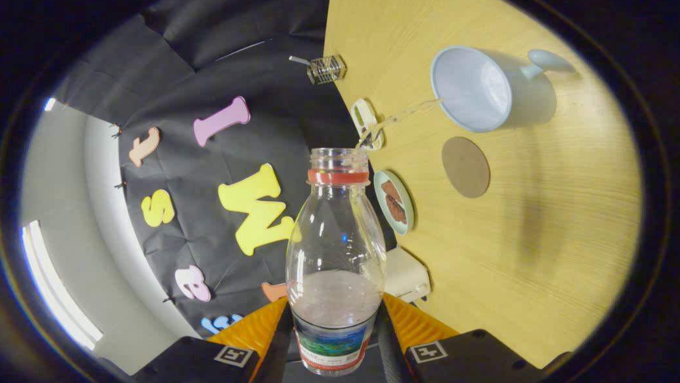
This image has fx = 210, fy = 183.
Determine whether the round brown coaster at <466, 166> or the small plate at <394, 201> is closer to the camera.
round brown coaster
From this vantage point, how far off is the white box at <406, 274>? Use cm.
48.3
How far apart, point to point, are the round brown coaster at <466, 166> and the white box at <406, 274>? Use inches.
14.2
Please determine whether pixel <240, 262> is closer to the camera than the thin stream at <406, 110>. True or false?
False
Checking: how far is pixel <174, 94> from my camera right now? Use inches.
31.7
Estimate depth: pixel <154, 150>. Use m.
0.808
